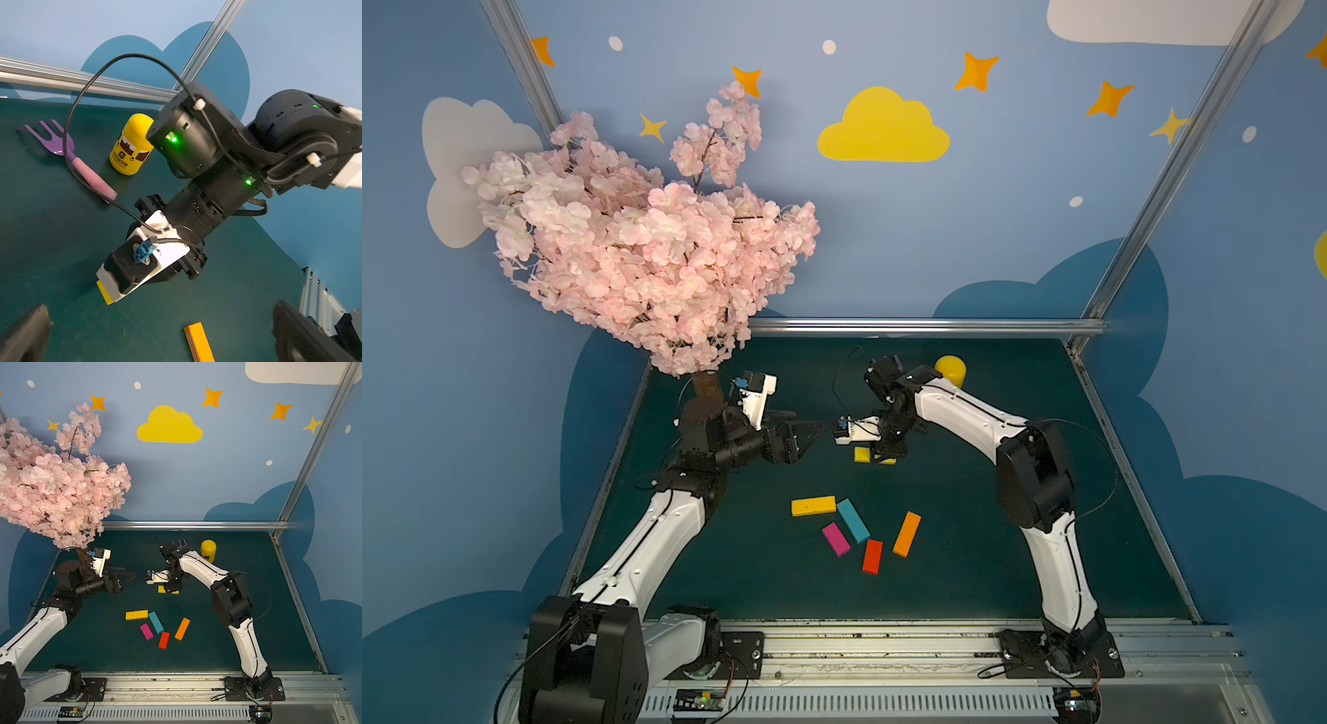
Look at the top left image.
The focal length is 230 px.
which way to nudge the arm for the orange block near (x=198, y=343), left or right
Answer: right
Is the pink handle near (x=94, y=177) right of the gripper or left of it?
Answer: left
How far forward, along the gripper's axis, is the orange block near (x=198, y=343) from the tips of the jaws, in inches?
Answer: approximately 5.0 inches
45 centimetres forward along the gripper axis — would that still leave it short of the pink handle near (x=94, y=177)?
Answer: no
